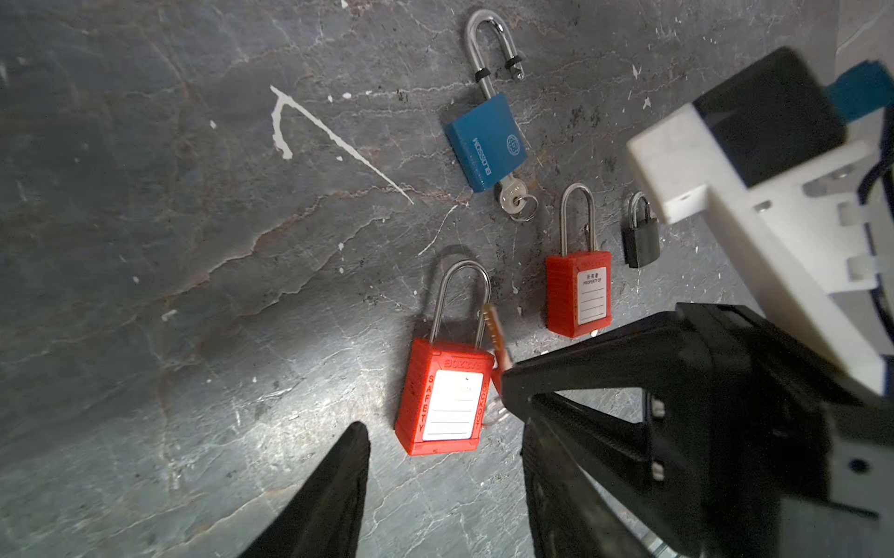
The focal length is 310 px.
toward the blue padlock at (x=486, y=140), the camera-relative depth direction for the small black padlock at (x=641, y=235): closer
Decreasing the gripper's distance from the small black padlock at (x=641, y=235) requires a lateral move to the right.
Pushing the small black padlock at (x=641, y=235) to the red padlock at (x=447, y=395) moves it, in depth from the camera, closer
